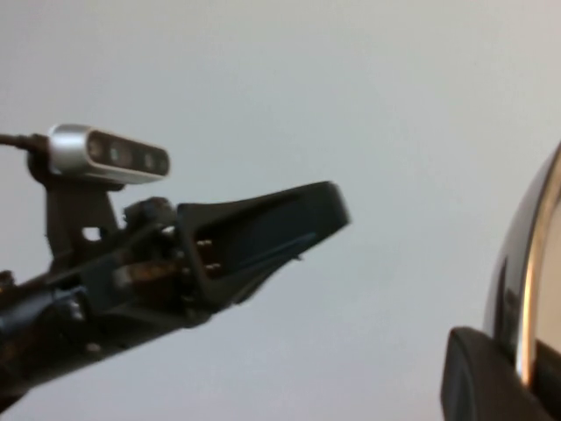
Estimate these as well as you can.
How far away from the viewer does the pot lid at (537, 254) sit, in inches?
4 inches
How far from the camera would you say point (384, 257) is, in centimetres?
56 centimetres
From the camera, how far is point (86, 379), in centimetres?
66 centimetres
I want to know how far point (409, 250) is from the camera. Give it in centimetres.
55 centimetres
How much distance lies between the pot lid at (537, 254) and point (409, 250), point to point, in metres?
0.46 metres
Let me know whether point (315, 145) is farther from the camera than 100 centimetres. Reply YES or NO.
NO
